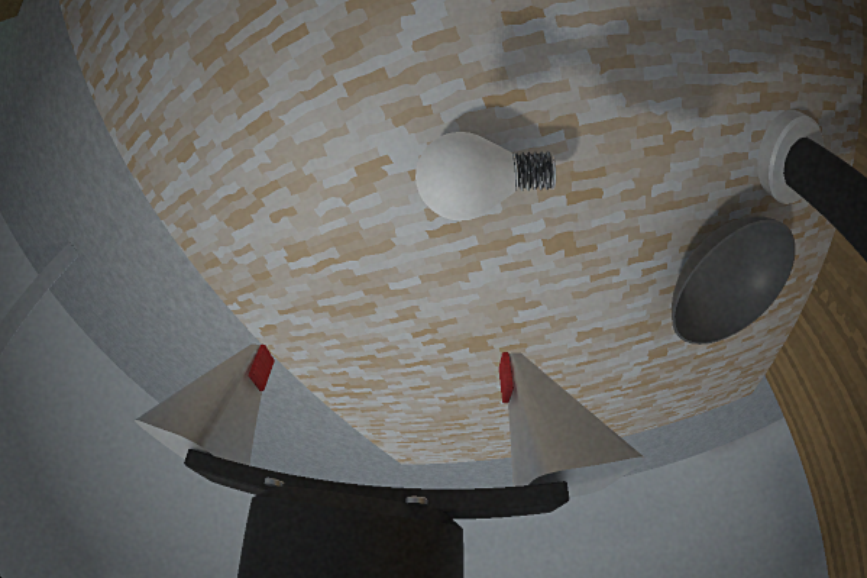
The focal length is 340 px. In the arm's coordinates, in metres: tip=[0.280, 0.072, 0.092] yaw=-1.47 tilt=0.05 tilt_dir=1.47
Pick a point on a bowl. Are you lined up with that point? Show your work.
Bowl: at (731, 278)
Where the gripper would land: (419, 193)
Offset right in the image ~ 0.328 m
Offset up in the image ~ -0.084 m
Image right, in the arm's axes = (cos(yaw), sin(yaw)) = (cos(-1.47), sin(-1.47)) = (0.101, -0.995)
Image up, in the arm's axes = (-sin(yaw), cos(yaw)) = (0.995, 0.101)
Move = offset right * image right + offset up * image up = 0.328 * (0.101, -0.995) + (-0.084) * (0.995, 0.101) = (-0.050, -0.335) m
Target = tip + move = (0.280, 0.072) + (-0.050, -0.335) = (0.230, -0.263) m
Length of the move = sqrt((-0.050)**2 + (-0.335)**2) = 0.339 m
Lined up (within 0.02 m)? 0.339 >= 0.02, so no
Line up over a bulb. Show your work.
Bulb: at (476, 174)
Where the gripper would land: (419, 193)
Offset right in the image ~ 0.034 m
Offset up in the image ~ 0.021 m
Image right, in the arm's axes = (cos(yaw), sin(yaw)) = (cos(-1.47), sin(-1.47)) = (0.101, -0.995)
Image up, in the arm's axes = (-sin(yaw), cos(yaw)) = (0.995, 0.101)
Move = offset right * image right + offset up * image up = 0.034 * (0.101, -0.995) + 0.021 * (0.995, 0.101) = (0.024, -0.032) m
Target = tip + move = (0.280, 0.072) + (0.024, -0.032) = (0.304, 0.040) m
Length of the move = sqrt(0.024**2 + (-0.032)**2) = 0.040 m
Already lined up (within 0.02 m)? 0.040 >= 0.02, so no
